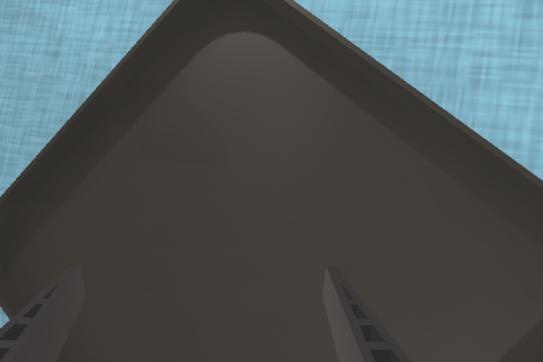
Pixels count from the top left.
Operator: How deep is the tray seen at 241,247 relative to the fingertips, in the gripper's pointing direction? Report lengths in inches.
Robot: roughly 3.6 inches
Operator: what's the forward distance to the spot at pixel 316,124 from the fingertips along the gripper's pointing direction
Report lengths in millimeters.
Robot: roughly 127 millimeters
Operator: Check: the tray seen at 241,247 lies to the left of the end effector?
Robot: no
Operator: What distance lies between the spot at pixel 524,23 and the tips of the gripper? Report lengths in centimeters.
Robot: roughly 24.4 centimeters
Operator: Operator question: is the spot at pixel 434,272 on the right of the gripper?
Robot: yes
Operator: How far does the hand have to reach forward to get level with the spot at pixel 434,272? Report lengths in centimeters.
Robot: roughly 6.1 centimeters
